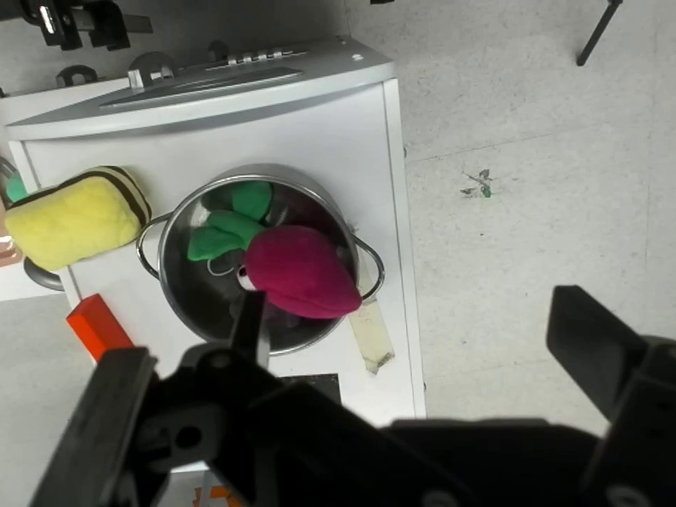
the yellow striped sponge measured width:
4.8 centimeters.
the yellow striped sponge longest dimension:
8.3 centimeters.
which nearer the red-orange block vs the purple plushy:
The purple plushy.
